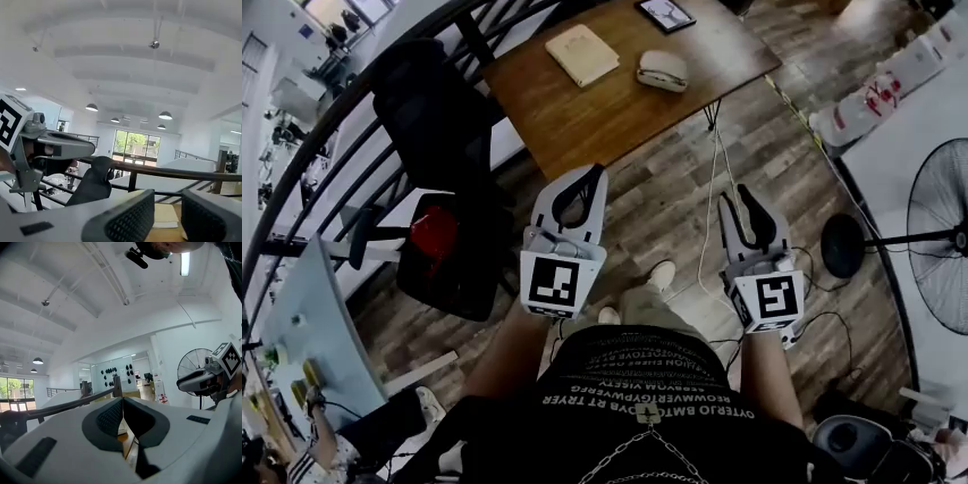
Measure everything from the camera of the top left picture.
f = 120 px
Prompt: hey which is further back, the point at (143,150) or the railing at (184,173)
A) the railing at (184,173)
B) the point at (143,150)
Response: B

Prompt: Is the point at (114,60) less than 8 ft from the camera?
A) Yes
B) No
Response: B

Prompt: What is the distance between the camera and the point at (148,27)?
A) 7.5 ft
B) 15.8 ft
Response: A

